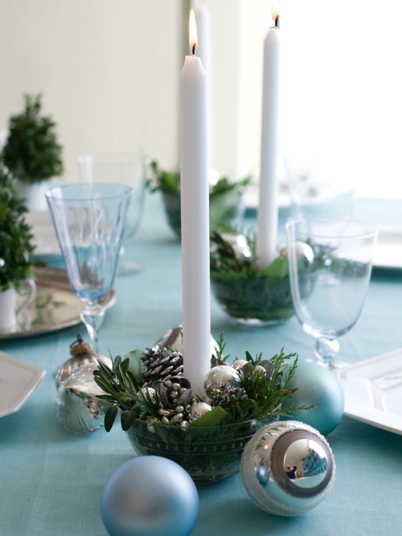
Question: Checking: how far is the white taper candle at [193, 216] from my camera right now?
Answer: 0.703 m

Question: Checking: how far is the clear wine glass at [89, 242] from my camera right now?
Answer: 0.931 m

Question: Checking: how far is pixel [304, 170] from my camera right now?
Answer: 1.260 m

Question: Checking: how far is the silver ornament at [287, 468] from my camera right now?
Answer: 0.656 m

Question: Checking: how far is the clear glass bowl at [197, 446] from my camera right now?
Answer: 0.688 m

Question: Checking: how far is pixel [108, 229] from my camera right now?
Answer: 0.942 m

